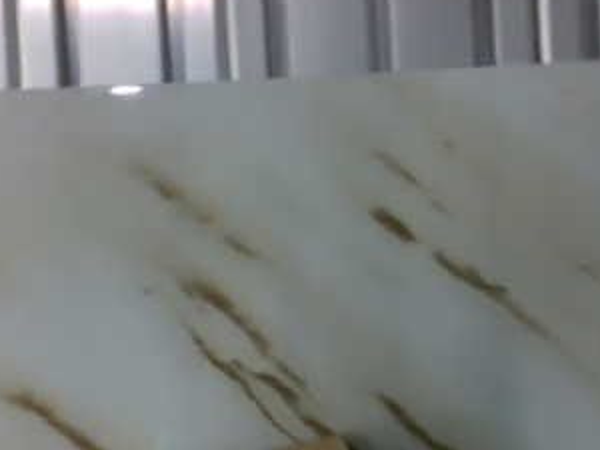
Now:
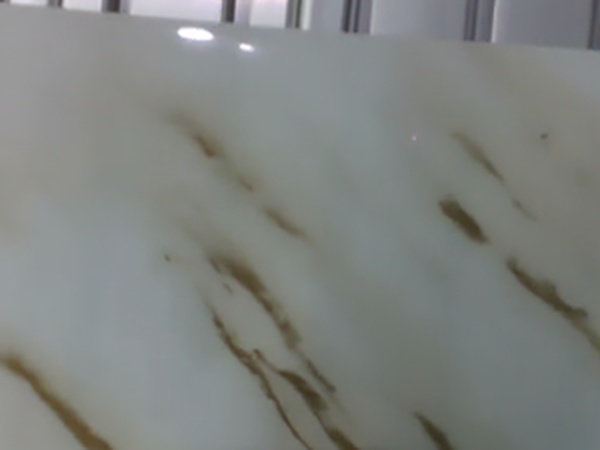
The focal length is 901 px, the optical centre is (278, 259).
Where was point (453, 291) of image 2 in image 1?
[391, 285]
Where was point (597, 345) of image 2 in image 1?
[517, 313]
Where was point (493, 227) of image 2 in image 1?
[418, 227]
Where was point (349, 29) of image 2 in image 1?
[272, 71]
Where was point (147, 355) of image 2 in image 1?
[138, 377]
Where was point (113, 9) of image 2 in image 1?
[65, 81]
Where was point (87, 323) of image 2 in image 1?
[82, 357]
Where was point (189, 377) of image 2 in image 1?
[177, 390]
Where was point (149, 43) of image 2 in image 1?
[102, 108]
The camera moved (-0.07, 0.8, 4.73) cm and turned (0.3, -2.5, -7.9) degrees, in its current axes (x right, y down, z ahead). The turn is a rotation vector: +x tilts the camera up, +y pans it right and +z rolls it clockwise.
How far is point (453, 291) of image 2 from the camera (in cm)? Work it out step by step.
Match in image 1: (391, 285)
Lens distortion: small
With the camera's turn undone = (391, 285) rotated by (-0.3, 2.5, 7.9) degrees = (426, 308)
Parallax in x = 426 − 453 = -27 px
Pixels from centre = 426 − 278 = 148 px
Depth = (focal length × move right − pixels from centre × move ahead) / parallax = (901 × (-0.07) − 148 × 4.73) / (-27) = (-63.07 − 700.04) / (-27) = -763.11 / (-27) = 28.3 cm
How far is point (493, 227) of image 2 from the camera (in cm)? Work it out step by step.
Match in image 1: (418, 227)
Lens distortion: small
With the camera's turn undone = (418, 227) rotated by (-0.3, 2.5, 7.9) degrees = (461, 254)
Parallax in x = 461 − 493 = -32 px
Pixels from centre = 461 − 278 = 183 px
Depth = (focal length × move right − pixels from centre × move ahead) / parallax = (901 × (-0.07) − 183 × 4.73) / (-32) = (-63.07 − 865.59) / (-32) = -928.66 / (-32) = 29.0 cm
